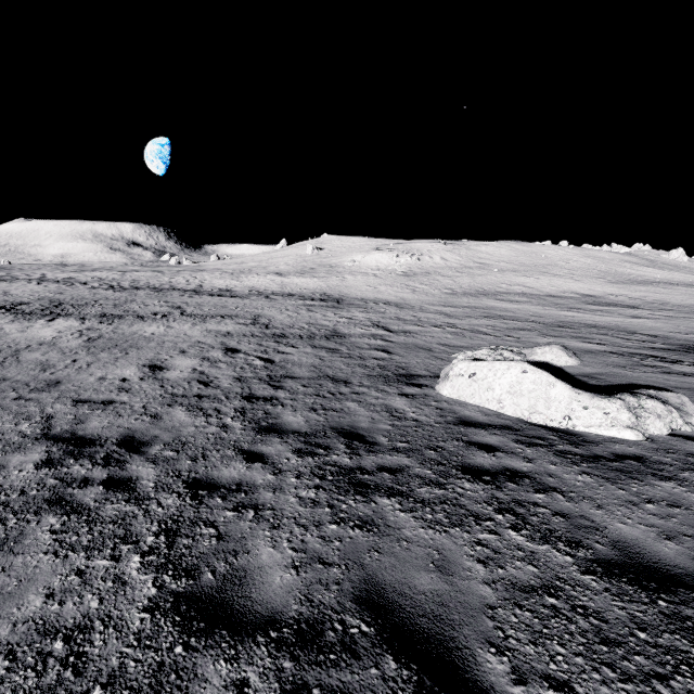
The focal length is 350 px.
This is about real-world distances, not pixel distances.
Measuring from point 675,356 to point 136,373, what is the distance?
21050 millimetres

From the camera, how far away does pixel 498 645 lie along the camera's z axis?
8.89ft

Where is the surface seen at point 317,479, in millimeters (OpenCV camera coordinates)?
(-444, 1977, 5164)

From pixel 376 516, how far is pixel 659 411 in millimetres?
6858

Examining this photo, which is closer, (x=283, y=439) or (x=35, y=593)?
(x=35, y=593)

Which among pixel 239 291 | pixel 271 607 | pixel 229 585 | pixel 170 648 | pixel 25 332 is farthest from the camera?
pixel 239 291

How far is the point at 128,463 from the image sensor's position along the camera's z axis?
18.5 feet

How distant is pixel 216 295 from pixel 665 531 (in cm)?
3507

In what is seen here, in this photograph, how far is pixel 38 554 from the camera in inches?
145

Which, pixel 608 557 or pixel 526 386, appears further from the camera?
pixel 526 386

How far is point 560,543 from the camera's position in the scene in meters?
3.83

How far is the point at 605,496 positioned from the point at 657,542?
0.91 meters

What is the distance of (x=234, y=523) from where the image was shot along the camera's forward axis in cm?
417

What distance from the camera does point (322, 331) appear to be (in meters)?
18.6

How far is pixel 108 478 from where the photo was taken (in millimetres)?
5184

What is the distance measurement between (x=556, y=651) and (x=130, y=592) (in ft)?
12.0

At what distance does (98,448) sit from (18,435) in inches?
79.9

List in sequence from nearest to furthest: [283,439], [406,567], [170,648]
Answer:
1. [170,648]
2. [406,567]
3. [283,439]

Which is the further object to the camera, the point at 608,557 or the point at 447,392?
the point at 447,392

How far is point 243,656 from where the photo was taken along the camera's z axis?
8.63 ft

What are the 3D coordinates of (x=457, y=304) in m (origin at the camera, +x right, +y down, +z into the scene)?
(10.22, -3.98, 32.22)

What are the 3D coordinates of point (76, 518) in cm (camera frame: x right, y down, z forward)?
(-332, 211, 426)

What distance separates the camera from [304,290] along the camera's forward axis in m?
40.6
